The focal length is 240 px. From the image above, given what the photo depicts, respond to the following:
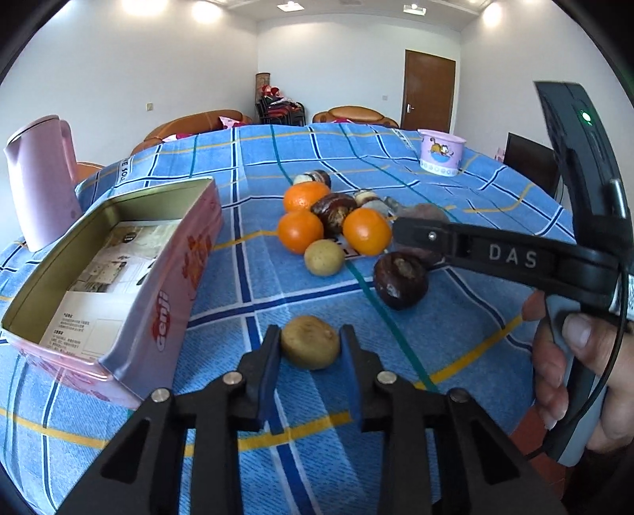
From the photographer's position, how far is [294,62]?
3081 mm

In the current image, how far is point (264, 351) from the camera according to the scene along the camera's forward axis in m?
0.10

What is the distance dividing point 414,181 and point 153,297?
35.0cm

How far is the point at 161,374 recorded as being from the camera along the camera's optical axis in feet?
0.31

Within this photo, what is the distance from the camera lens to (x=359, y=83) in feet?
10.19

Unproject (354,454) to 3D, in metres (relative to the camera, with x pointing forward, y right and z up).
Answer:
(0.080, 0.019, -0.078)

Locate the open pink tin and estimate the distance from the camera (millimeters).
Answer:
[119,277], 162 millimeters

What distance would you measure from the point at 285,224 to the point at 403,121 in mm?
4350

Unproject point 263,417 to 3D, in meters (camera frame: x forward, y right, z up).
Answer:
(0.068, -0.015, -0.048)

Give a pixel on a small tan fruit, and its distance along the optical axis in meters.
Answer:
(324, 258), 0.159 meters

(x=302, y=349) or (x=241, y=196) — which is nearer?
(x=302, y=349)

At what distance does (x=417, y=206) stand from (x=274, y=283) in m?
0.12

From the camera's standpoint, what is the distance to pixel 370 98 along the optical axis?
3.23 metres

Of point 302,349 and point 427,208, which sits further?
point 427,208

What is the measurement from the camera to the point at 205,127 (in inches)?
92.11

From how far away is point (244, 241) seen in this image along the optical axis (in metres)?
0.20

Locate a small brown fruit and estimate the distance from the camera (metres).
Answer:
(310, 347), 0.102 metres

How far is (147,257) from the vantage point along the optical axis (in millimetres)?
184

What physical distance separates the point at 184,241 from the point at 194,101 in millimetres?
3378

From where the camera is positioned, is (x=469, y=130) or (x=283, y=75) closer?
(x=469, y=130)
